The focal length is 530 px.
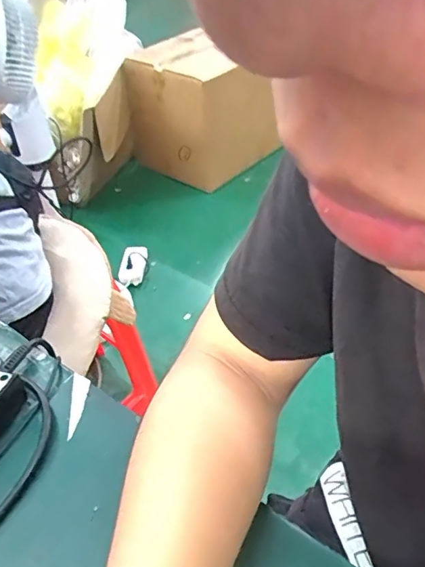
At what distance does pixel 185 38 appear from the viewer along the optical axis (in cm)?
232.1

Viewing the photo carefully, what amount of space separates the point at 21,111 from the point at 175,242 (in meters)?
0.779

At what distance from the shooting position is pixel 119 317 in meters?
0.925

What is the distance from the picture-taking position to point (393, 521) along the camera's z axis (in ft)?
1.033

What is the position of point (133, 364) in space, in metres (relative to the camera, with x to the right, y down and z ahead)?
(-0.168, 0.173, 1.110)

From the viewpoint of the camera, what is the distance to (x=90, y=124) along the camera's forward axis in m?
1.870

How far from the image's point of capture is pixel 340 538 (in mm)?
440

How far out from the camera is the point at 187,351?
373mm

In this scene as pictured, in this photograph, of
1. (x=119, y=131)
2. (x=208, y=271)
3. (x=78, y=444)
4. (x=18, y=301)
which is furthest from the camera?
(x=119, y=131)

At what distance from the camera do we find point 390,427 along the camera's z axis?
29.5 centimetres

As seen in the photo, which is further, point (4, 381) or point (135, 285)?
point (135, 285)

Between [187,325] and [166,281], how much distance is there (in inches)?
6.32

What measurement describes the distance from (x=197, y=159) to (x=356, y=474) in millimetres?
1892

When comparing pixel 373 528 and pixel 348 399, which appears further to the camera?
pixel 373 528

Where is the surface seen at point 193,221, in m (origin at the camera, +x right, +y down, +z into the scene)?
(-0.069, -0.229, 2.004)

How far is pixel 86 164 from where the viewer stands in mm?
2068

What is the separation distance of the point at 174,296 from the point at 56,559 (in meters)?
1.427

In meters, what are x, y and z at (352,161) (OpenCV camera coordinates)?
(0.019, -0.016, 0.071)

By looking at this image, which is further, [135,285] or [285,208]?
[135,285]

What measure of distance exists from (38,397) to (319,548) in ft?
0.802

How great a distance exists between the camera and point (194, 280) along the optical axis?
1811 millimetres

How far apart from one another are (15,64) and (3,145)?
0.601ft

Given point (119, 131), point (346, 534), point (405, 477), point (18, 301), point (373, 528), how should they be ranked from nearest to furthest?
point (405, 477), point (373, 528), point (346, 534), point (18, 301), point (119, 131)
